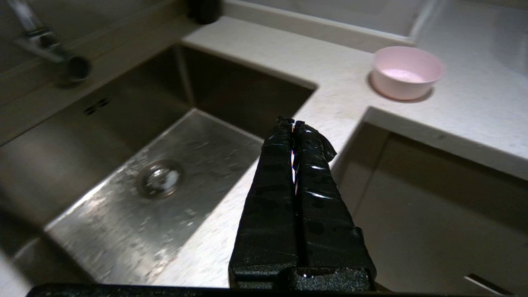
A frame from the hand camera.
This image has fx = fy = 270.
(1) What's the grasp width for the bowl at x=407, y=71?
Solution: ~116 millimeters.
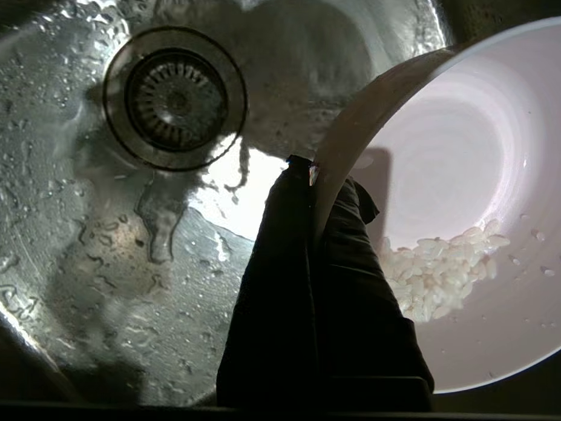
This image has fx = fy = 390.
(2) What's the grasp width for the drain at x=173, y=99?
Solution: ~118 millimeters.
